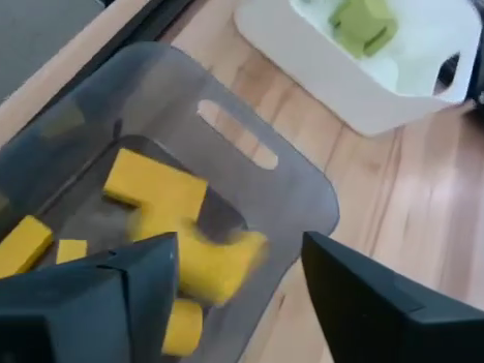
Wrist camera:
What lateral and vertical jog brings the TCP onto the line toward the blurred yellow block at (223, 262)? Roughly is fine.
Left by 0.00 m / down by 0.04 m
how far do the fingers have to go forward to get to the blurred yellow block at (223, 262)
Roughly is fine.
0.06 m
